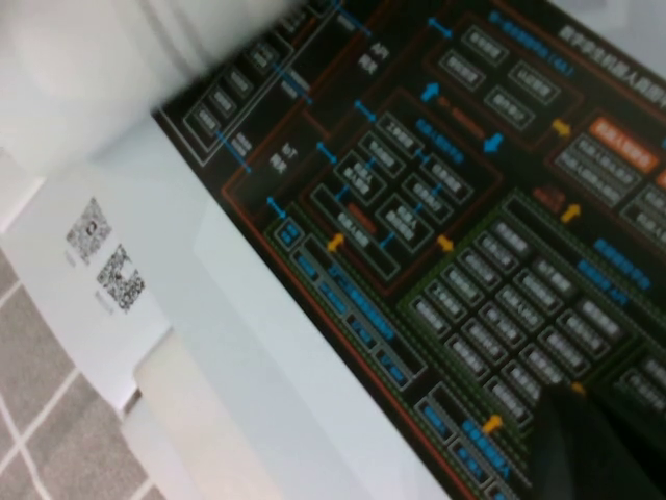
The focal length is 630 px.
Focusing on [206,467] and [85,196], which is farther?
[85,196]

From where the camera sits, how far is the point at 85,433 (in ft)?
0.646

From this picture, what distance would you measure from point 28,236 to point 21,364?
4.6cm

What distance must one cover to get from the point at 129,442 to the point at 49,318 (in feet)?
0.190

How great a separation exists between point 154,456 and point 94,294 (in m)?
0.059

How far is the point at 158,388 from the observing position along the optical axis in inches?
7.12

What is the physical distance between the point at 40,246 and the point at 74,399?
0.059 metres

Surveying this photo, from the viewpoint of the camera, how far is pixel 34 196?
9.20 inches

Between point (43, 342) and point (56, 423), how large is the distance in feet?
0.095

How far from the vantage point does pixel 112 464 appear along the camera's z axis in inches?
7.44

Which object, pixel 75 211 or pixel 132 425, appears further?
pixel 75 211

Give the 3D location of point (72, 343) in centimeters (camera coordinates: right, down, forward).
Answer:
(-8.5, 2.6, 20.8)

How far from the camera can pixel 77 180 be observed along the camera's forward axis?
223mm

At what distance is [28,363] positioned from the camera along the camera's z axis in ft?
0.712

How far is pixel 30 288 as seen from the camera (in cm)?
22.4

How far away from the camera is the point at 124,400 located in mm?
191

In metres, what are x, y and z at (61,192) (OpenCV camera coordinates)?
(-0.096, -0.026, 0.226)

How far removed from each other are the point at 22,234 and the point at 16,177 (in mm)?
25

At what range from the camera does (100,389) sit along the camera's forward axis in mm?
197

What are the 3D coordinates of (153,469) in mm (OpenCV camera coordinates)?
(-51, 58, 181)
